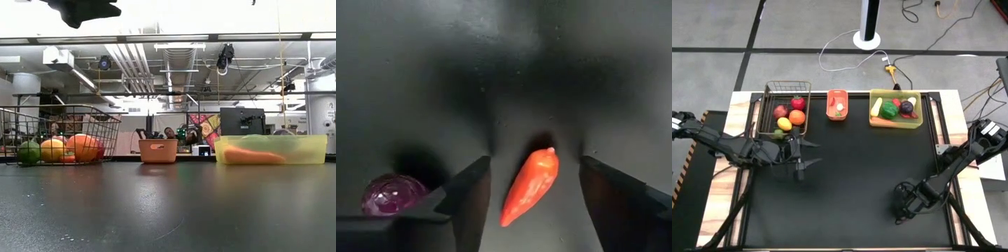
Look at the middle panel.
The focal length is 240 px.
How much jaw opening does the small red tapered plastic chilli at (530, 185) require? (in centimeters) 1.5 centimeters.
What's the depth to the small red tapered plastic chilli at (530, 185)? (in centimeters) 10.4 centimeters.
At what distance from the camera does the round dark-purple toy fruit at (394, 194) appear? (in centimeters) 9.9 centimeters.
